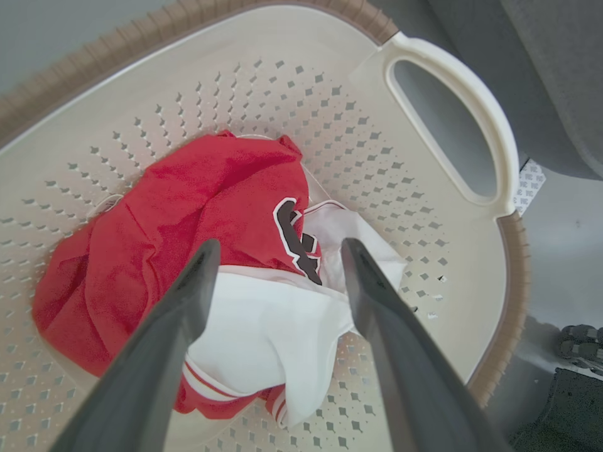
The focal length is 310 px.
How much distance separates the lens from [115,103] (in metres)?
0.118

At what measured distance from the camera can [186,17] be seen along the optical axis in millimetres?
110

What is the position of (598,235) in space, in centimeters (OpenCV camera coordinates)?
(43.6, 1.3, 46.1)

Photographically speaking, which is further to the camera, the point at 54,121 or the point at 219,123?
the point at 219,123

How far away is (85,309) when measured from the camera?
0.536 ft

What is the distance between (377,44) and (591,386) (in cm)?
45.7

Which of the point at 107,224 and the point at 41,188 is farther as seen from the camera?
the point at 107,224

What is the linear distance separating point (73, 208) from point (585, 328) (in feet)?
1.837

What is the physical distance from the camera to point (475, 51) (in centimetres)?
28.3

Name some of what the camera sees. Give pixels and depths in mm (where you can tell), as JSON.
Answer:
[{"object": "crumpled jersey", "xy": [189, 206]}, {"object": "basket", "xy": [227, 81], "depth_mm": 152}, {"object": "side handle", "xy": [459, 126], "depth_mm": 364}]

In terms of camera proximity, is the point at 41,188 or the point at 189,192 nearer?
the point at 41,188

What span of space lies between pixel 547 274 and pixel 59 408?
0.544 m

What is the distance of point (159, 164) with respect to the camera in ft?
0.594

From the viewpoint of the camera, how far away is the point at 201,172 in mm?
186

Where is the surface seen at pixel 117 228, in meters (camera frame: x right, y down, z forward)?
(-0.107, 0.001, 0.168)

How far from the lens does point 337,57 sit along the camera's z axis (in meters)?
0.142

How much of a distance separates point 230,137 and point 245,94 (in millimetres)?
34

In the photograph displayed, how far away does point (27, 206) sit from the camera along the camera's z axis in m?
0.121
